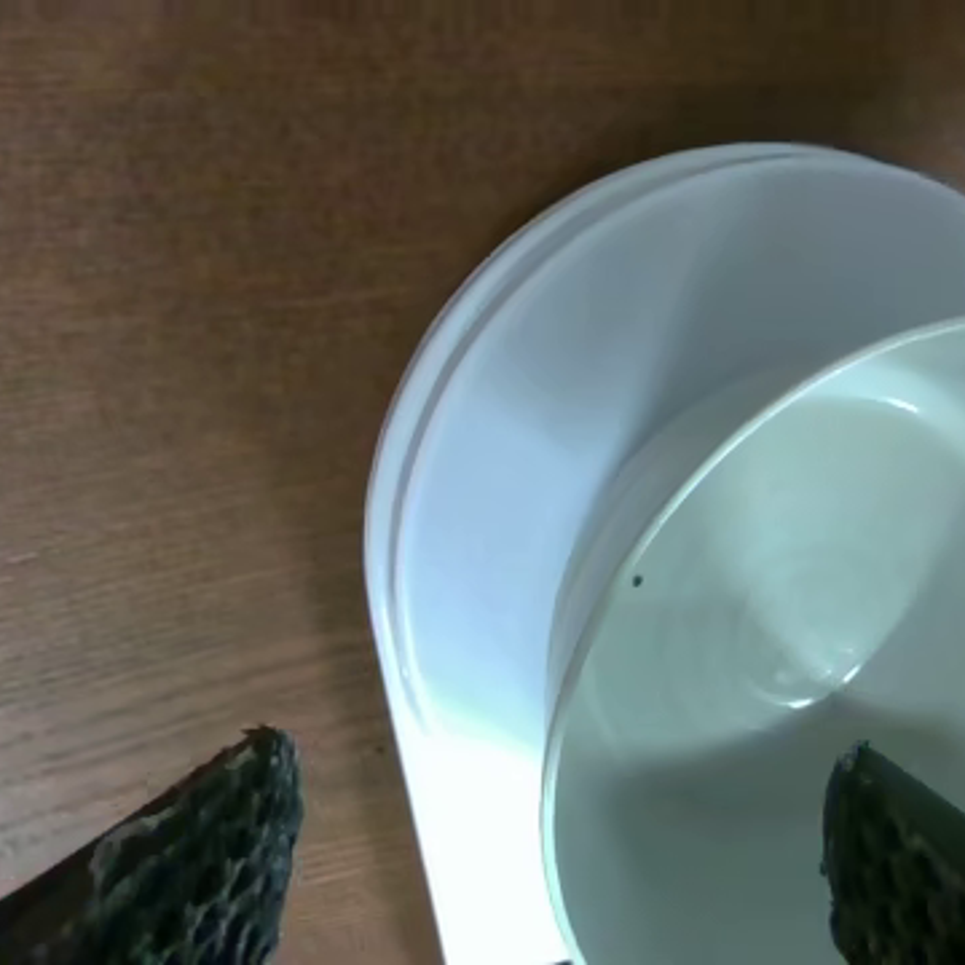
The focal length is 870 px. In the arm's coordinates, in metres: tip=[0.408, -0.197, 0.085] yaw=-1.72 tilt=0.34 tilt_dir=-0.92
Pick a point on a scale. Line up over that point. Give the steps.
Scale: pixel (497, 483)
Spot straight below the gripper: (553, 754)
Gap right in the picture ≈ 0.000 m
Gap up in the picture ≈ 0.023 m
Picture right, in the arm's axes = (cos(yaw), sin(yaw)) = (cos(-1.72), sin(-1.72)) = (-0.149, -0.989)
Picture up, in the arm's axes = (-sin(yaw), cos(yaw)) = (0.989, -0.149)
Move = gap right · picture right + gap up · picture up = 0.000 · (-0.149, -0.989) + 0.023 · (0.989, -0.149) = (0.023, -0.003) m
Goal = tip + move = (0.408, -0.197) + (0.023, -0.003) = (0.431, -0.200) m
Distance to move = √(0.023² + (-0.003)²) = 0.023 m
Lined up before the move (within 0.02 m)? 0.023 ≥ 0.02, so no
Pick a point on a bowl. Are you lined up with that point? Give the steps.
Bowl: pixel (928, 561)
Spot straight below the gripper: (553, 754)
Gap right in the picture ≈ 0.080 m
Gap up in the picture ≈ 0.006 m
Picture right, in the arm's axes = (cos(yaw), sin(yaw)) = (cos(-1.72), sin(-1.72)) = (-0.149, -0.989)
Picture up, in the arm's axes = (-sin(yaw), cos(yaw)) = (0.989, -0.149)
Move = gap right · picture right + gap up · picture up = 0.080 · (-0.149, -0.989) + 0.006 · (0.989, -0.149) = (-0.006, -0.080) m
Goal = tip + move = (0.408, -0.197) + (-0.006, -0.080) = (0.402, -0.277) m
Distance to move = √((-0.006)² + (-0.080)²) = 0.080 m
Lined up (within 0.02 m)? 0.080 ≥ 0.02, so no
